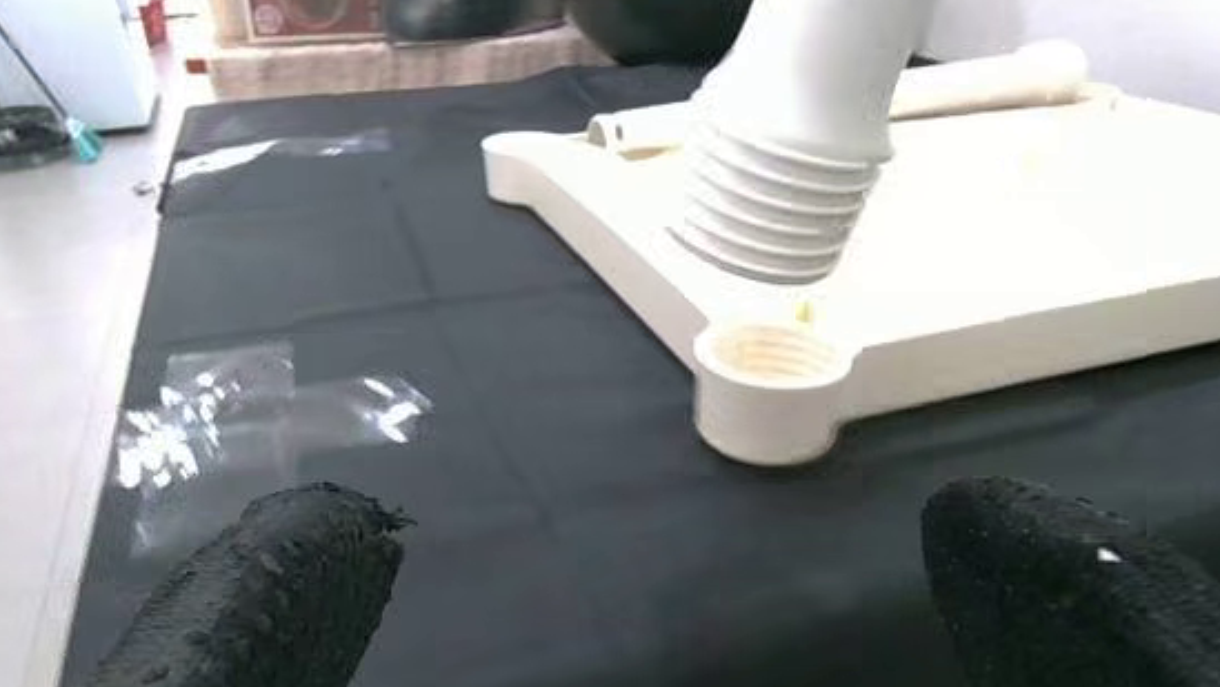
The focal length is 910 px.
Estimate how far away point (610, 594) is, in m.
0.285
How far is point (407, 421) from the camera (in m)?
0.375
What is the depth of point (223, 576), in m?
0.073
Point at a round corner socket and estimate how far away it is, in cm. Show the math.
Pixel: (772, 379)
Edges: (696, 393), (843, 393)
Size in the image = 843 - 696 = 147 px
Real size ~ 5.3 cm
Depth = focal length * real size / size in the image = 910 * 5.3 / 147 = 32.8 cm
